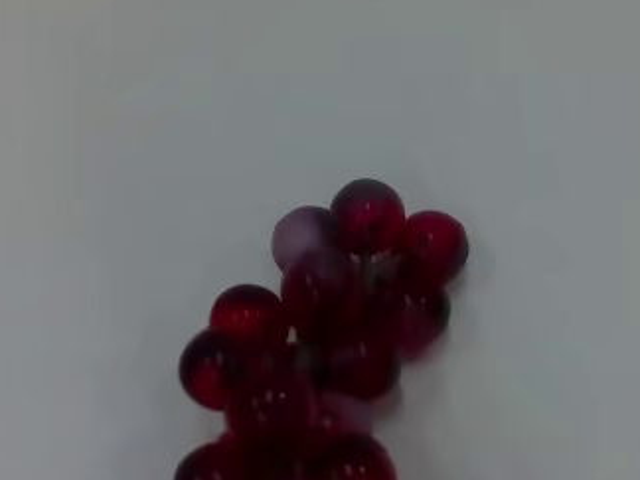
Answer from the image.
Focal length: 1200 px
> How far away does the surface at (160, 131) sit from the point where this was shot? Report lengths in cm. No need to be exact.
34
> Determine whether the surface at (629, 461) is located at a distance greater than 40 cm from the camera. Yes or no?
No.
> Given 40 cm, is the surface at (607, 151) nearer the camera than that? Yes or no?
Yes.
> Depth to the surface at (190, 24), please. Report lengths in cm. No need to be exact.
36
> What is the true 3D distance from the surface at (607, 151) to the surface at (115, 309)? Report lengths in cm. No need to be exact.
13
